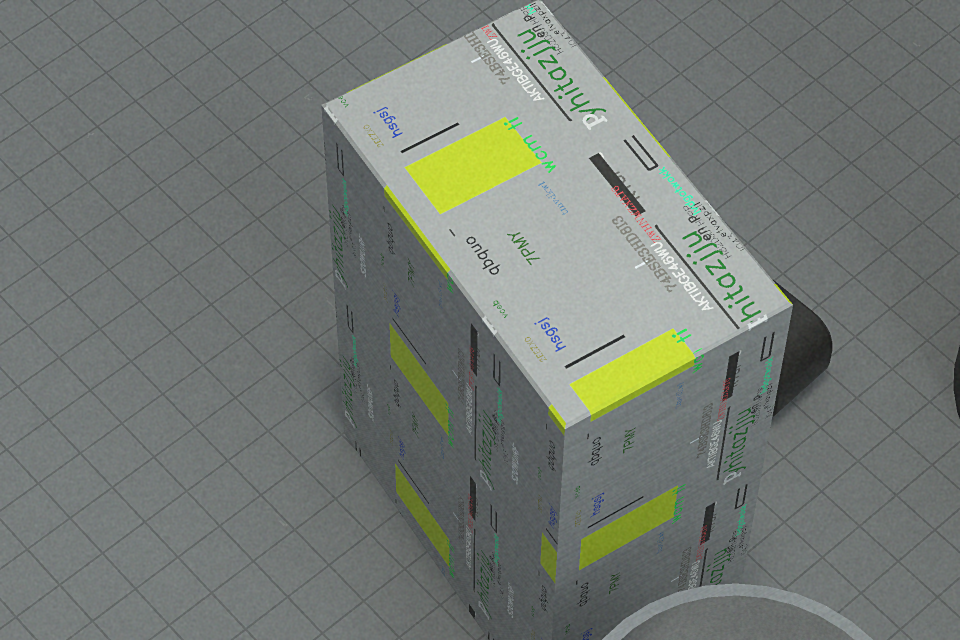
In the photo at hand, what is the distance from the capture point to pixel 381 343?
678 millimetres

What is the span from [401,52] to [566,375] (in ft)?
0.85

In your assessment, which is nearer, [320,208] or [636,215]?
[636,215]

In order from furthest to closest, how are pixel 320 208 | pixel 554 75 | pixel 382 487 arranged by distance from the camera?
pixel 320 208 → pixel 382 487 → pixel 554 75

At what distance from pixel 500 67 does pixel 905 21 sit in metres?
0.24

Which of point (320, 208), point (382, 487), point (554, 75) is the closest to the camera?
point (554, 75)

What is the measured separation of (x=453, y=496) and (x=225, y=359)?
0.11 metres

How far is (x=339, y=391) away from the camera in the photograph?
76.2 cm

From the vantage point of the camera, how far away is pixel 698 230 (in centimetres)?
61.0

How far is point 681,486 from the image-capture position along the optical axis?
0.64 m

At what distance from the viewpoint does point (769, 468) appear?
0.75 meters

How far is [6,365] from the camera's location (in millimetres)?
766

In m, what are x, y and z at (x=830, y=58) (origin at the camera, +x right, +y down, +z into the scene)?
(0.106, -0.079, 0.828)

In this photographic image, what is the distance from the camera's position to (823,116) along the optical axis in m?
0.82

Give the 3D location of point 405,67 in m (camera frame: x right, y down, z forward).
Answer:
(-0.017, -0.059, 0.634)

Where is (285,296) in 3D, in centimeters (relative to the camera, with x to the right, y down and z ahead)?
(-5.6, -0.7, 78.0)

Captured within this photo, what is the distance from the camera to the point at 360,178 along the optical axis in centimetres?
62.9

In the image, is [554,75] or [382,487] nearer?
[554,75]

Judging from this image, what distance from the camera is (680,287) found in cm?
60.1

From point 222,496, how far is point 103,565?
37 millimetres

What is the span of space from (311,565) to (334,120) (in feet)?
0.51

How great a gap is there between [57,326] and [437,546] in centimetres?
13.4

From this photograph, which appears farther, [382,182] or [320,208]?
[320,208]
